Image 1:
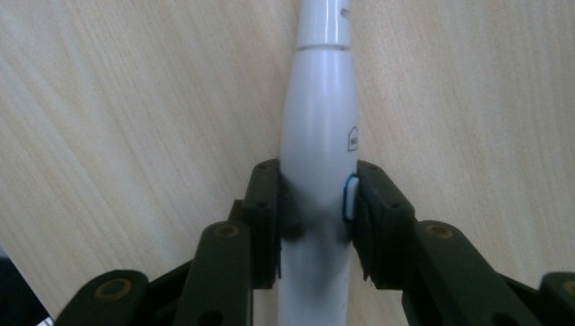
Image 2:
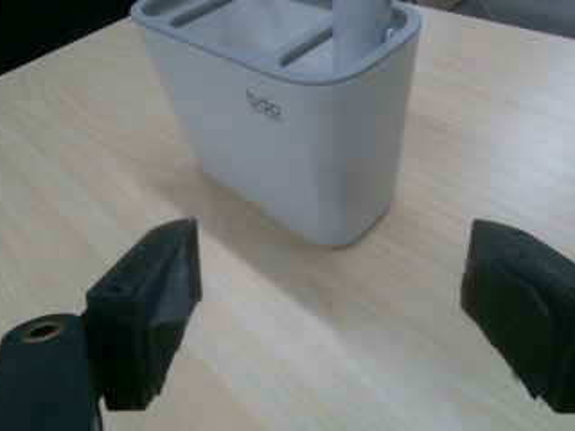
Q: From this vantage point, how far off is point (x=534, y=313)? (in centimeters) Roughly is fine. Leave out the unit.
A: 7
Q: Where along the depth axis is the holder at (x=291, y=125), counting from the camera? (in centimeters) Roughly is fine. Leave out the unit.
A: 16
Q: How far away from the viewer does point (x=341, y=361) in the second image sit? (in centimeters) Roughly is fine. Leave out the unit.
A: 19
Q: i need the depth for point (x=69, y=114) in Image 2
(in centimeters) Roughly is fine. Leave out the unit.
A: 36
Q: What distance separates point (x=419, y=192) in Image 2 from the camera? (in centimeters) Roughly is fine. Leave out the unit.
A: 25
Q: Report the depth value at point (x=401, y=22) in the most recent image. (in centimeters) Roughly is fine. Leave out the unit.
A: 17
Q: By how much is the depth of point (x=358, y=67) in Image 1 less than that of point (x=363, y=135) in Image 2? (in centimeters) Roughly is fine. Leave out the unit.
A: 6
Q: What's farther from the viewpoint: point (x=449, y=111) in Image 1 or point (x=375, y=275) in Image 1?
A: point (x=449, y=111) in Image 1
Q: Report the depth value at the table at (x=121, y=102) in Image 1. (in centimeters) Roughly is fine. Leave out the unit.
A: 11
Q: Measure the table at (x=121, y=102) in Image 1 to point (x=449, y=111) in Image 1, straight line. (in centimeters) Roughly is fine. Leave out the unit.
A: 12
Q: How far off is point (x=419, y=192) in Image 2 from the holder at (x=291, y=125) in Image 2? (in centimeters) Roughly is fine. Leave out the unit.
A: 13
